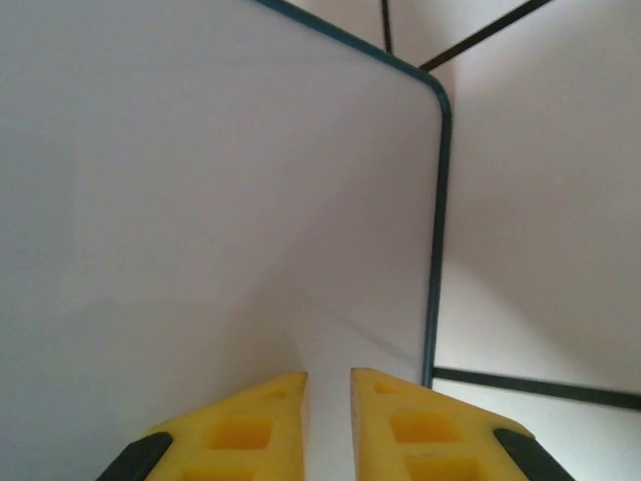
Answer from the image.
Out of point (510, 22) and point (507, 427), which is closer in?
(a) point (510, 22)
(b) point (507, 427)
(b)
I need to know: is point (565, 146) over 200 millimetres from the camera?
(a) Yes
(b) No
(b)
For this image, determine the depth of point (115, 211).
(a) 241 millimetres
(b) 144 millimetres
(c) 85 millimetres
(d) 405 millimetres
(c)
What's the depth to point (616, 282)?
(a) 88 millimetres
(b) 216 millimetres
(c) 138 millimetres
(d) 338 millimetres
(a)
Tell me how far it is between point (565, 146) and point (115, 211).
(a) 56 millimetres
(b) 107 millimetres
(b)
